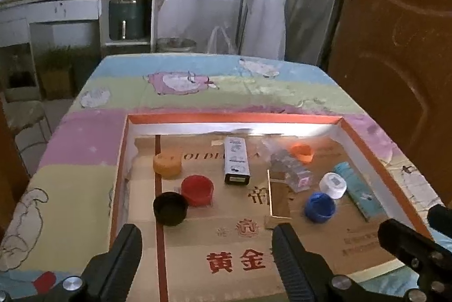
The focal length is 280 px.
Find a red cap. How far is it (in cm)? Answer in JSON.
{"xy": [198, 188], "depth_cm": 25.3}
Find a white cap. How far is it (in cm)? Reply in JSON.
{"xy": [332, 184], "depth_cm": 27.4}
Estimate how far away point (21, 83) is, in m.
1.62
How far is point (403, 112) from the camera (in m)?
0.65
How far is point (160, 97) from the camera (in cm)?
42.9
